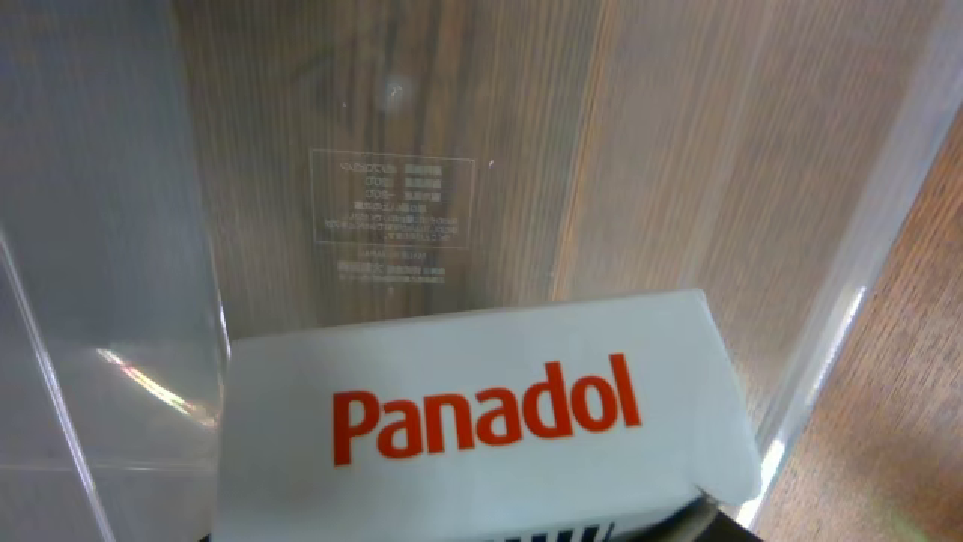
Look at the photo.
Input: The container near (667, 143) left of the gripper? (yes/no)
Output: No.
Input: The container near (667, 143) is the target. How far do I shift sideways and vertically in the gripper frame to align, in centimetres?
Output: Right by 5.8 cm, up by 4.1 cm.
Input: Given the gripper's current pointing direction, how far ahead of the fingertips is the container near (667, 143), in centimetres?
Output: About 8.4 cm.
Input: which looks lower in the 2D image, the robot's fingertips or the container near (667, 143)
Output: The robot's fingertips.
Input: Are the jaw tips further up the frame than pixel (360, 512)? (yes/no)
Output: Yes.
